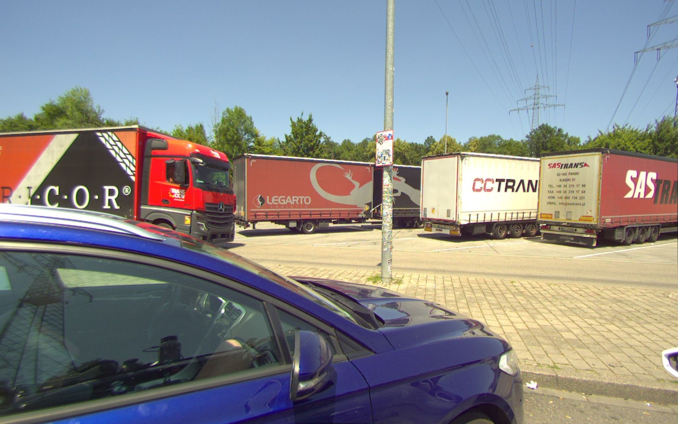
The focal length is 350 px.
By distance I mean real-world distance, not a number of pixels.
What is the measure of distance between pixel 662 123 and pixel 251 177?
42.5 metres

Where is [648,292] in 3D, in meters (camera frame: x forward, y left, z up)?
(5.92, -5.24, -1.27)

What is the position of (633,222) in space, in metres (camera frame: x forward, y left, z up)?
(16.08, -13.49, -0.37)

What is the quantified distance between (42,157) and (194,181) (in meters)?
5.86

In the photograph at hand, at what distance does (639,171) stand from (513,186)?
17.4 feet

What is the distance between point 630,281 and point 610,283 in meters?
1.39

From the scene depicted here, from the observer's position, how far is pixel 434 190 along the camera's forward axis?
16919mm

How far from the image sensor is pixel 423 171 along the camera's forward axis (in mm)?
17574

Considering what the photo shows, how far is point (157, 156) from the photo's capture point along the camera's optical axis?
11448mm

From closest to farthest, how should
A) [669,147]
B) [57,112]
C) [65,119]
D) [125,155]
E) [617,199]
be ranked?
[125,155] < [617,199] < [669,147] < [65,119] < [57,112]

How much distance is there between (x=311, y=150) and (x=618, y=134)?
34.5 meters

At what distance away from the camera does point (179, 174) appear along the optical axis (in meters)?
13.5

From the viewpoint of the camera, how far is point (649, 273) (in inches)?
341

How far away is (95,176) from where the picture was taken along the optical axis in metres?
12.0

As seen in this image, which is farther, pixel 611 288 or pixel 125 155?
pixel 125 155

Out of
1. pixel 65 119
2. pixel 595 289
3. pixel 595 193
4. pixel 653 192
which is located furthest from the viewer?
pixel 65 119

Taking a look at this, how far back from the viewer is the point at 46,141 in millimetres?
12393

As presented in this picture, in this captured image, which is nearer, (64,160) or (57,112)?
(64,160)

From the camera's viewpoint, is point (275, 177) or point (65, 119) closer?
point (275, 177)

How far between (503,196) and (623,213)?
4983 millimetres

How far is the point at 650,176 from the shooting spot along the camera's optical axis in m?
16.7

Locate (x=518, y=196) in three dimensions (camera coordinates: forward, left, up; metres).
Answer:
(18.14, -9.23, 0.90)

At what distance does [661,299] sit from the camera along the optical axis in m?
5.52
